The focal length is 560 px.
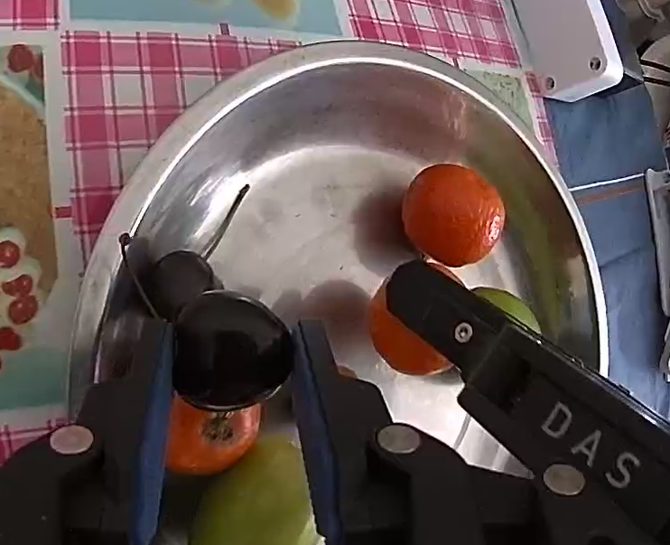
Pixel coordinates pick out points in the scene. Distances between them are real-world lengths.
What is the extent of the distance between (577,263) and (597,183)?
107 mm

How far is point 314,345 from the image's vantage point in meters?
0.110

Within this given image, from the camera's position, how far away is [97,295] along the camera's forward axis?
12.7 centimetres

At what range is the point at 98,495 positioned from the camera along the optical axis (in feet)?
0.226

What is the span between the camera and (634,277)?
34.2 cm

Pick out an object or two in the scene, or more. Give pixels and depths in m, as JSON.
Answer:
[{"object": "dark cherry", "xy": [229, 345], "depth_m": 0.114}, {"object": "steel bowl", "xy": [320, 53], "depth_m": 0.171}]

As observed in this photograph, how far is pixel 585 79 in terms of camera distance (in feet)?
0.913

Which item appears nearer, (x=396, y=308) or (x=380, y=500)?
(x=380, y=500)

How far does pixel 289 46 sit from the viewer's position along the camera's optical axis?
8.09 inches

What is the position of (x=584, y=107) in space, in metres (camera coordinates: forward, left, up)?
(0.332, -0.170, 0.102)

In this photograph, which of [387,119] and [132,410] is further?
[387,119]

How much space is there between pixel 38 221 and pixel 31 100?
0.130 feet

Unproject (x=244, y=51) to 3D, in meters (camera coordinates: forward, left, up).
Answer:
(0.194, 0.032, 0.082)

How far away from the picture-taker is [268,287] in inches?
7.50

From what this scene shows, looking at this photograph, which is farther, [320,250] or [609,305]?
[609,305]

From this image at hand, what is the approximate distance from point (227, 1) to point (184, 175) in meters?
0.087

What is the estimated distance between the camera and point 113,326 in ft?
0.444

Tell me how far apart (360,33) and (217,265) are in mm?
123
